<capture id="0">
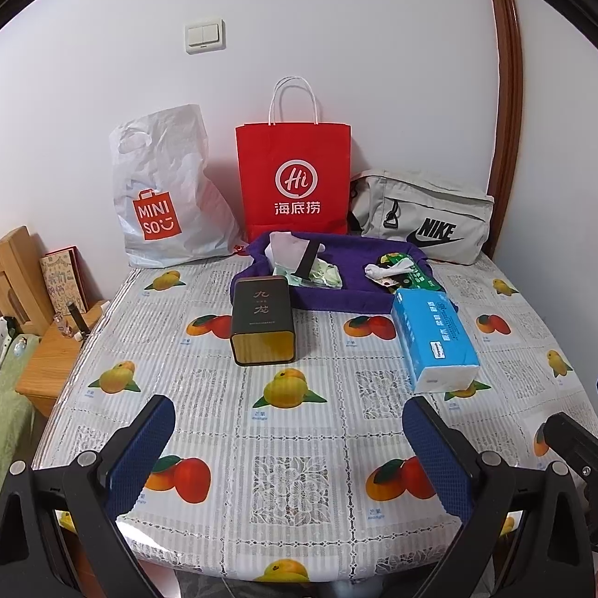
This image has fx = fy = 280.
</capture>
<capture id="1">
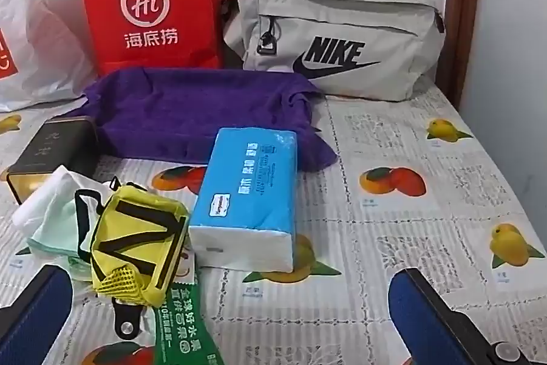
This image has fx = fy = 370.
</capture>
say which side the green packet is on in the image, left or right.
Left.
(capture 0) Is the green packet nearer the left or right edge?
Right.
